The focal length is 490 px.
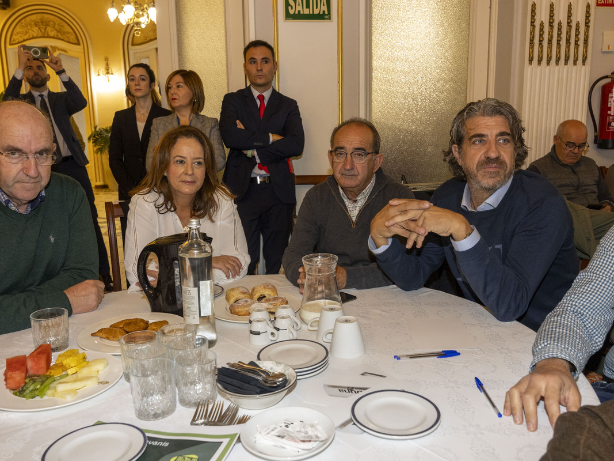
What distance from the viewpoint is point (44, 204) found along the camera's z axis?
5.85 ft

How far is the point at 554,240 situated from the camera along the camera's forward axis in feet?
5.29

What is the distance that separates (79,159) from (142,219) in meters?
2.28

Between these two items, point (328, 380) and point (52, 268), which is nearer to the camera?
point (328, 380)

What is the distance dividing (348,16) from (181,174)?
2768 mm

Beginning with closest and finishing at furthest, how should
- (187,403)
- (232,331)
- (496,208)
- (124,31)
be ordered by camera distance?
(187,403), (232,331), (496,208), (124,31)

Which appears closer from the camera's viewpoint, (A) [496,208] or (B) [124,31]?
(A) [496,208]

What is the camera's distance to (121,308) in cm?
163

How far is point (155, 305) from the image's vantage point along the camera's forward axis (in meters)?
1.54

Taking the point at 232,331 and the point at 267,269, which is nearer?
the point at 232,331

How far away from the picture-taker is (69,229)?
1847 mm

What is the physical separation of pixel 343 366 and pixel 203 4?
396 centimetres

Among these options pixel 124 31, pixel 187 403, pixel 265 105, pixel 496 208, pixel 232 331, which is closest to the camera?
pixel 187 403

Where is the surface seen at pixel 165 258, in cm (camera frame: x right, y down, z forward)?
(-41, 8, 141)

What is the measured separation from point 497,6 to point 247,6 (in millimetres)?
2324

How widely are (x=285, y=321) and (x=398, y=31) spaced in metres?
3.84

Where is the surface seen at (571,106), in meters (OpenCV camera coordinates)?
(2.58, -1.21, 4.70)

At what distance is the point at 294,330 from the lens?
1336 mm

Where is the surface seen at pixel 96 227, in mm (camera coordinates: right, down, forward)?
(-1616, -20, 3773)

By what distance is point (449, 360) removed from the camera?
3.92 ft

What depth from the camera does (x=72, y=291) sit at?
1567mm

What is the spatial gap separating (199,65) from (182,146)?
2437mm

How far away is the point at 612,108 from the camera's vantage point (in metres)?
4.65
